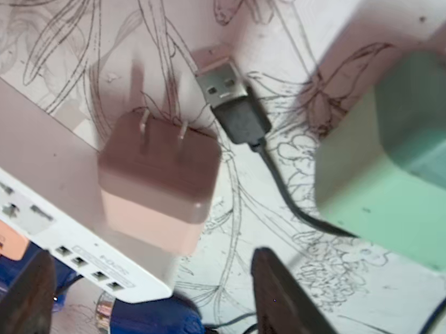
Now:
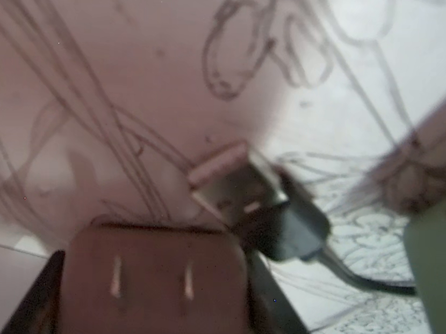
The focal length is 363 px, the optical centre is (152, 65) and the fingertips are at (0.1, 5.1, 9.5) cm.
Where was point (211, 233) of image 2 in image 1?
[206, 135]
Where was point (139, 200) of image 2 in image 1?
[165, 98]
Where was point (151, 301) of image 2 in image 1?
[160, 152]
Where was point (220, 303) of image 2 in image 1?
[198, 163]
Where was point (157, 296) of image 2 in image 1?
[164, 150]
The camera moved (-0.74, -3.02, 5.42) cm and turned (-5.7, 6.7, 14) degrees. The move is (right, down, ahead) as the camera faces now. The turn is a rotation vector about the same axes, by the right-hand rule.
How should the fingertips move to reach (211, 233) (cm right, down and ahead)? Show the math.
Match in image 1: (206, 135)
Lens distortion: small
Without the rotation = (206, 135) rotated by (5.7, -6.7, -14) degrees = (174, 88)
Shift in y = 88 - 233 = -145 px
Pixels from centre = 88 - 65 = 23 px
Depth = (focal length * move down - pixels from centre * move ahead) / shift = (363 * (-3.02) - 23 * 5.42) / (-145) = (-1096.26 - 124.66) / (-145) = -1220.92 / (-145) = 8.4 cm
Right of the camera ~ 1.4 cm
Down from the camera ~ 3.6 cm
From the fingertips = (right, down, depth) - fingertips = (1.4, 3.6, 8.4) - (0.1, 5.1, 9.5) = (1.3, -1.5, -1.1) cm
Between the fingers? maybe
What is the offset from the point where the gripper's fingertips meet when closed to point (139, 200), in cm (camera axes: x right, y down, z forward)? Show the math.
Match in image 1: (165, 98)
Lens distortion: small
Without the rotation = (165, 98) rotated by (5.7, -6.7, -14) degrees = (126, 63)
Shift in y = 63 - 200 = -137 px
Pixels from centre = 63 - 65 = -2 px
Depth = (focal length * move down - pixels from centre * move ahead) / shift = (363 * (-3.02) - (-2) * 5.42) / (-137) = (-1096.26 - (-10.84)) / (-137) = -1085.42 / (-137) = 7.9 cm
Right of the camera ~ -0.3 cm
Down from the camera ~ 2.8 cm
From the fingertips = (right, down, depth) - fingertips = (-0.3, 2.8, 7.9) - (0.1, 5.1, 9.5) = (-0.4, -2.3, -1.6) cm
Between the fingers? no
